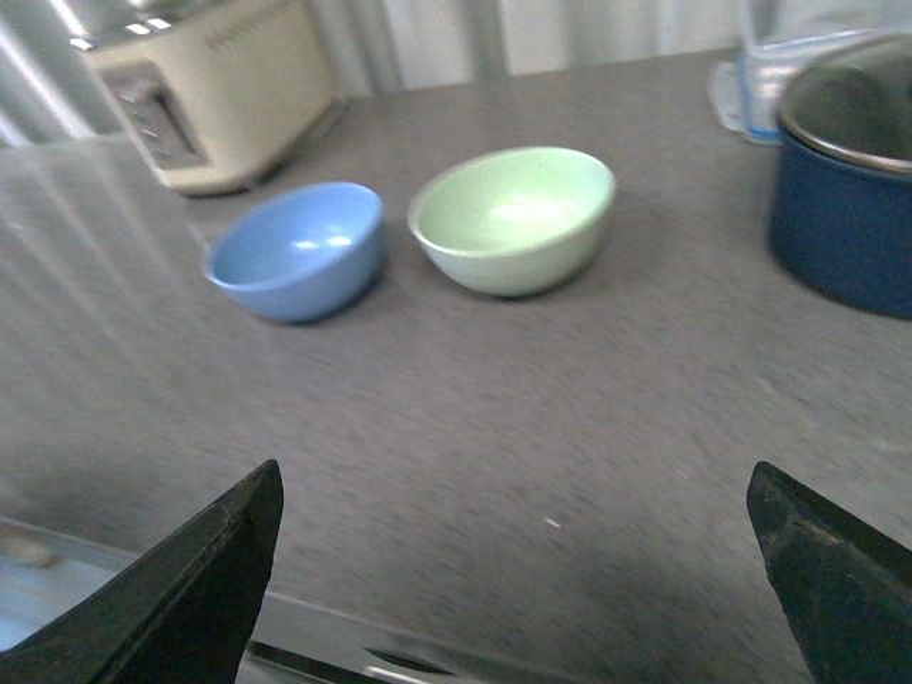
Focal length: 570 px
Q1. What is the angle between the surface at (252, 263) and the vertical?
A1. 30°

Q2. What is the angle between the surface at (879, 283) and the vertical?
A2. 5°

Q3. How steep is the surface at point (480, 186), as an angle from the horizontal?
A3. 72°

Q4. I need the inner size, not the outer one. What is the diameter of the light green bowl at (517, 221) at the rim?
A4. 12.5 centimetres

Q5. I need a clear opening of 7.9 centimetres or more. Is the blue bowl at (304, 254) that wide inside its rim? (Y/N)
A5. Y

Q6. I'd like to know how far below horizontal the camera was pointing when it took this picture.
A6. 40°

